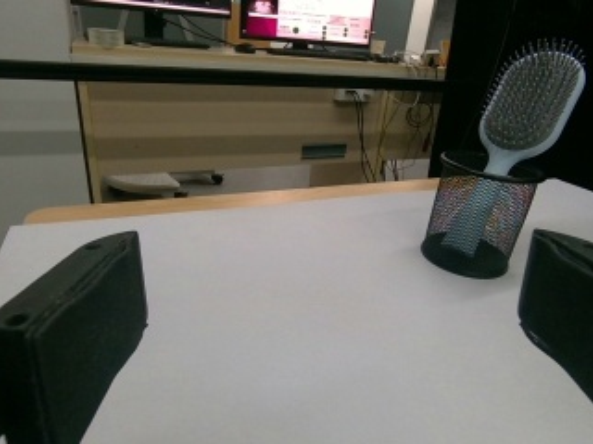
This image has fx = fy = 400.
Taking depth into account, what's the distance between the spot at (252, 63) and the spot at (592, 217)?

1148 mm

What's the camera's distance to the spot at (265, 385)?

235 mm

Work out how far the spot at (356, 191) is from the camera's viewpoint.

620 mm

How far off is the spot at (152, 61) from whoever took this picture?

1237 mm

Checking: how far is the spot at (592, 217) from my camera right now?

547 mm

